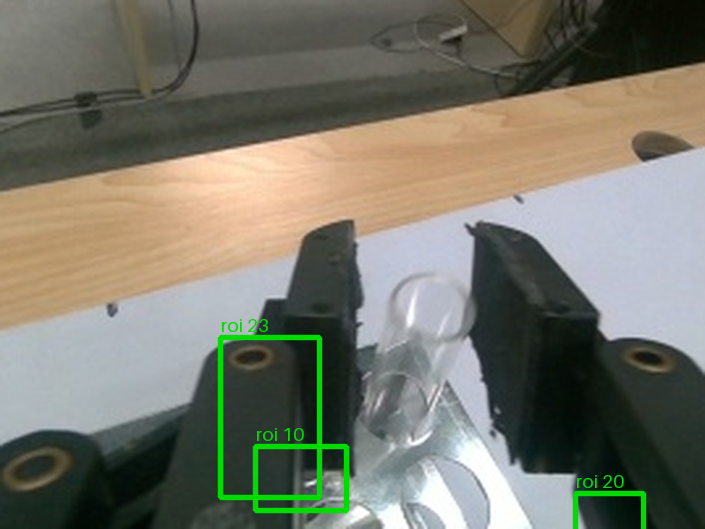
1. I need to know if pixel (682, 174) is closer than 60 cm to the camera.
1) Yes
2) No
1)
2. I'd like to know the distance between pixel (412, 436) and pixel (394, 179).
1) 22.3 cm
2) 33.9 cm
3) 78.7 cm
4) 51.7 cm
1)
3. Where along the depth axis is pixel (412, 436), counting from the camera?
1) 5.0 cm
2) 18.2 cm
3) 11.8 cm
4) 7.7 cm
3)
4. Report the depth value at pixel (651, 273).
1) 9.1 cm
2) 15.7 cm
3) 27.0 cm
3)
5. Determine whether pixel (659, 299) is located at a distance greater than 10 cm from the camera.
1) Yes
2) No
1)
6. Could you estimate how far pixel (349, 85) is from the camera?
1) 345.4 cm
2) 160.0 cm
2)
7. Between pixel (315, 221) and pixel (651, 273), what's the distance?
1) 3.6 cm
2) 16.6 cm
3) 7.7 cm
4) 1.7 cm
2)
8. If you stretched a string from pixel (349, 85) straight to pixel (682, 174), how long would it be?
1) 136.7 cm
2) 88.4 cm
1)
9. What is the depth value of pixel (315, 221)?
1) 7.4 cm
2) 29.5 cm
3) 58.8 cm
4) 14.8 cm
2)
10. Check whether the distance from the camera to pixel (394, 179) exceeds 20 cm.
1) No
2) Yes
2)
